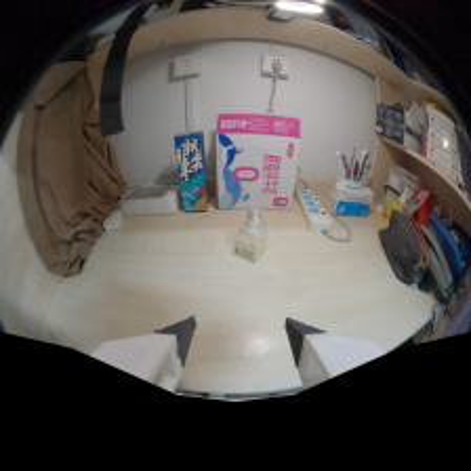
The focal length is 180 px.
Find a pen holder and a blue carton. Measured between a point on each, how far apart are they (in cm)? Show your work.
Pen holder: at (354, 175), depth ~ 50.2 cm
Blue carton: at (190, 171), depth ~ 46.2 cm
Difference across the image ~ 52.4 cm
Depth difference = 50.2 - 46.2 = 4.0 cm
Distance = sqrt(difference across the image**2 + depth difference**2) = sqrt(52.4**2 + 4.0**2) = 52.6 cm
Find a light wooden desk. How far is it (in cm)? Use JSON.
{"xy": [158, 284], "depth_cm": 33.1}
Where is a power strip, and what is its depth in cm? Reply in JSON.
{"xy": [314, 207], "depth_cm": 51.1}
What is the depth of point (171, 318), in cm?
27.5
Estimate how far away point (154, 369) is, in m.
0.06
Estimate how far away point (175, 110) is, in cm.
50.6
